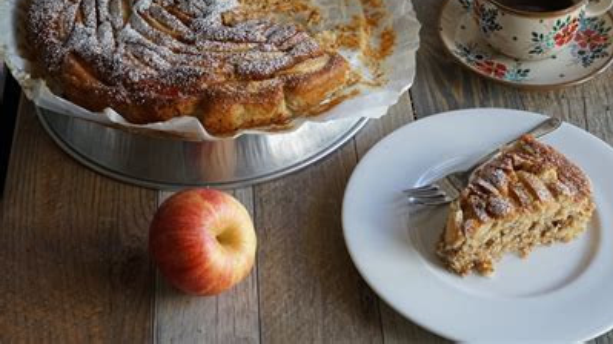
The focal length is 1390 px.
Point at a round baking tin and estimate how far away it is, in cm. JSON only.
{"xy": [194, 154], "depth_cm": 108.6}
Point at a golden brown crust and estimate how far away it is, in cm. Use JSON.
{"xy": [188, 16], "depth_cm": 113.5}
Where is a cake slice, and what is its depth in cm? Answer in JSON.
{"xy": [515, 208], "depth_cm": 100.4}
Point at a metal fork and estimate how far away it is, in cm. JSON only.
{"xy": [463, 177], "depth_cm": 106.2}
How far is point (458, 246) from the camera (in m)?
0.994
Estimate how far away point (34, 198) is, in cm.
107.3
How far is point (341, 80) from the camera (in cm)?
111.5
